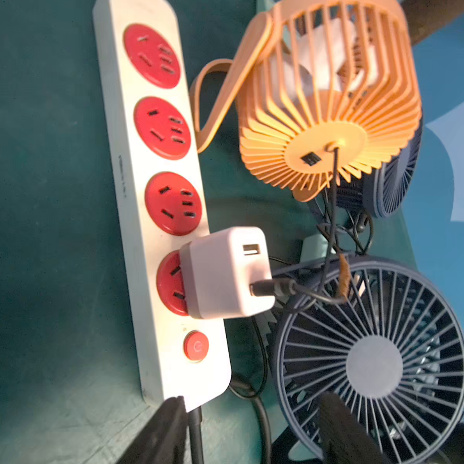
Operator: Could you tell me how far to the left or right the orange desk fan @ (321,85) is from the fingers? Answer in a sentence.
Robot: It comes to 0.038 m right.
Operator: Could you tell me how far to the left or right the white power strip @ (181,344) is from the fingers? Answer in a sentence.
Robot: It comes to 0.039 m left.
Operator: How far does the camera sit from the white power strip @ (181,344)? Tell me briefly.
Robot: Looks like 0.138 m.
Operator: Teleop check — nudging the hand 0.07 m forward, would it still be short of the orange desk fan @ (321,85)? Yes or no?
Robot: yes
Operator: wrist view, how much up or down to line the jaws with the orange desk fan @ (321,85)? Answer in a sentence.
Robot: Moving 0.094 m up aligns it.
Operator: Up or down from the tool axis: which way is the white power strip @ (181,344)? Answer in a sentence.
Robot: Go down.
